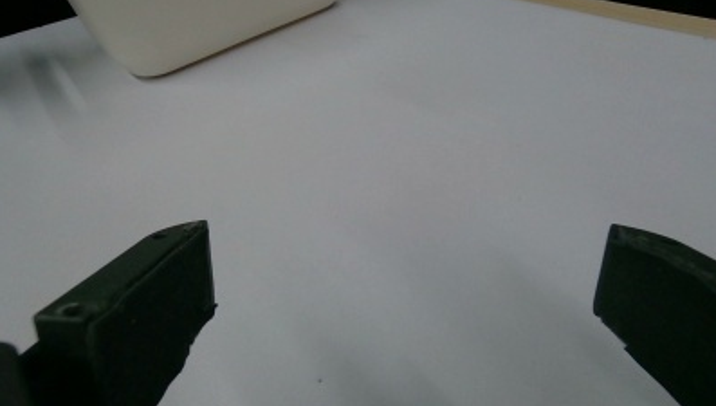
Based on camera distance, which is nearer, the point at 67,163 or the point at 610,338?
the point at 610,338

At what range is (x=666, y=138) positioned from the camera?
21.6 cm

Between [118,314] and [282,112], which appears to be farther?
[282,112]

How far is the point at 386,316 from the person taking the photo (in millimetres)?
165

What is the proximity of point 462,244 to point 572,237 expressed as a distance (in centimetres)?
5.0

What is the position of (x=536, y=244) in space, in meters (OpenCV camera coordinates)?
(0.082, 0.019, 0.179)

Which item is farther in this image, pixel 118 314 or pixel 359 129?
pixel 359 129

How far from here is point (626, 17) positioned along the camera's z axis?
344mm

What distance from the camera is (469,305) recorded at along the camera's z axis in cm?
16.2

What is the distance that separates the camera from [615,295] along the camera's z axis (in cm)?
8.2

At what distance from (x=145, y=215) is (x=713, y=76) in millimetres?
372

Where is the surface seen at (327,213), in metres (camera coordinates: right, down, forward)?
(-0.016, 0.006, 0.212)

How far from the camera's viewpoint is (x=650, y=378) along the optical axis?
133 mm

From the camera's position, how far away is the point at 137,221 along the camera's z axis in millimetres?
231

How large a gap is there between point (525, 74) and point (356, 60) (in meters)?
0.14

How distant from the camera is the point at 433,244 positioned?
0.19 m

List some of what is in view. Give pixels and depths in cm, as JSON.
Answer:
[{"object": "bin", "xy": [199, 18], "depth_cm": 34.9}]

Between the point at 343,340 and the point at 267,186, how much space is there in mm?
111
